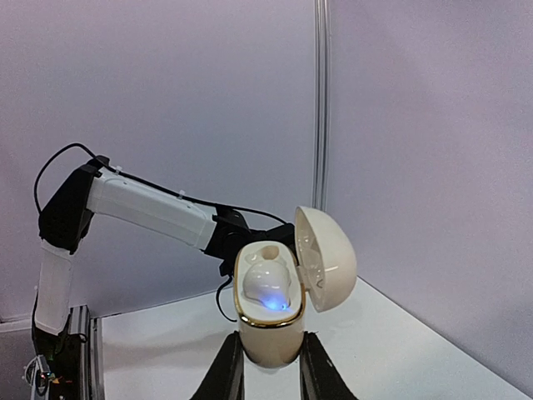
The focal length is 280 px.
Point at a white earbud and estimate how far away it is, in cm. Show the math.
Position in the image: (267, 279)
Opposite edges: (244, 278), (290, 278)
Span in the image = 290 - 244 = 46 px
Real span: about 1.4 cm
Distance = focal length * real span / span in the image = 280 * 1.4 / 46 = 8.5 cm
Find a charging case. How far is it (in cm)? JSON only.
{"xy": [322, 271], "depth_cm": 8.0}
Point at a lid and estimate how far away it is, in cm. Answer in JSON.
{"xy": [326, 254], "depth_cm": 8.2}
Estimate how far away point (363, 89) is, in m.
0.656
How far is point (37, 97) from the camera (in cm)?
44.9
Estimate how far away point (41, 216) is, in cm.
30.9
